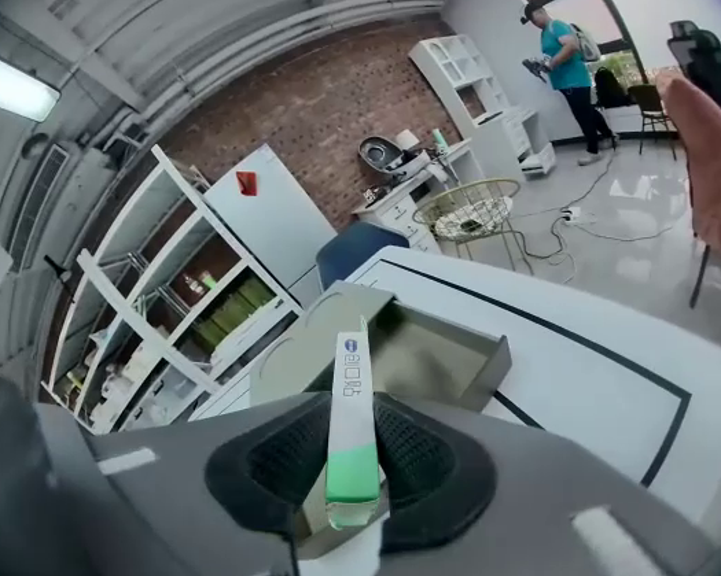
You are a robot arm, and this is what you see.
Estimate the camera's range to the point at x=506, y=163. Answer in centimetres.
~178.5 cm
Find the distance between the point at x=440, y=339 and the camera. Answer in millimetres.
~213 mm
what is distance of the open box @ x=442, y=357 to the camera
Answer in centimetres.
~19.6 cm
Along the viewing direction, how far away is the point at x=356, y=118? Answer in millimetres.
~1722 mm
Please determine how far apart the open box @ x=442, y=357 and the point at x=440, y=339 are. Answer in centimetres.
~2.2 cm
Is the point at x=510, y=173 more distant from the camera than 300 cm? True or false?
false
